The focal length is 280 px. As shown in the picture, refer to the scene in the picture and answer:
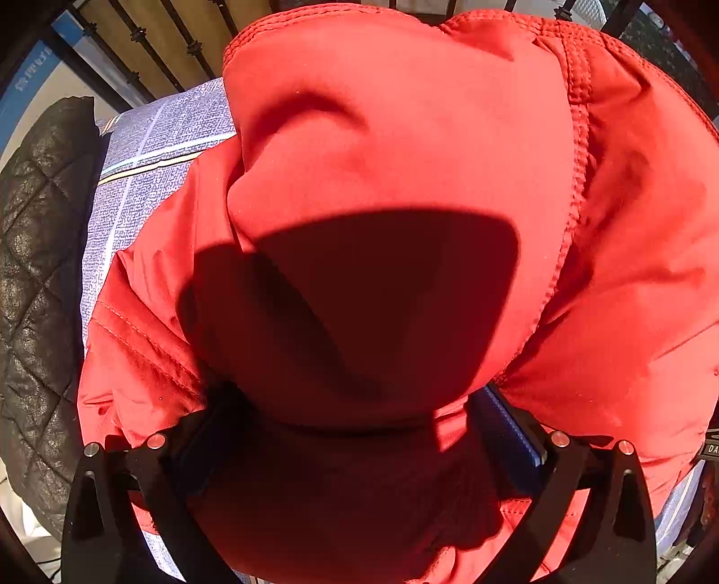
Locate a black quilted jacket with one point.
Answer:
(41, 270)

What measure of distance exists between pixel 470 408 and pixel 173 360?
0.117 metres

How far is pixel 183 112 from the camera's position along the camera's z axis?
162mm

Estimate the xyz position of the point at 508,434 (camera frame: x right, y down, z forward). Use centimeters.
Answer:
(4.9, 4.3, 7.3)

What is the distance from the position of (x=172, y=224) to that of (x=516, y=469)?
5.92 inches

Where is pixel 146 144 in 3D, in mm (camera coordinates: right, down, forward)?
(-190, -141, 161)

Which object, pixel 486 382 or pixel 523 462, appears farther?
pixel 486 382

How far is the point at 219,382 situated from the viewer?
92 mm

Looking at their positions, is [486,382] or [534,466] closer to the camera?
[534,466]

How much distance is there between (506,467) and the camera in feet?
0.242

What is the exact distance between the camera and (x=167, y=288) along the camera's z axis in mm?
86

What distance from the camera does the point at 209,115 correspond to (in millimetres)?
161

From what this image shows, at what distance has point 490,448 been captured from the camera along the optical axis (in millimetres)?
85

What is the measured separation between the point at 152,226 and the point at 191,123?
147mm

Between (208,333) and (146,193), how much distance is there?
166 millimetres

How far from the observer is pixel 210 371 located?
0.091m

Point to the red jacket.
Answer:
(405, 148)

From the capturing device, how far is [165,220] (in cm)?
8.8
